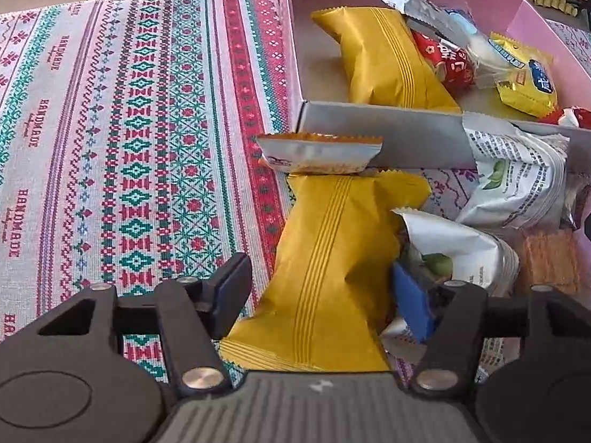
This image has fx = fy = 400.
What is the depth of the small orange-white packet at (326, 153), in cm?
16.7
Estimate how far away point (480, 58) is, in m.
0.275
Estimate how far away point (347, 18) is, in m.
0.247
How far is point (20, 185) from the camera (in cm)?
17.7
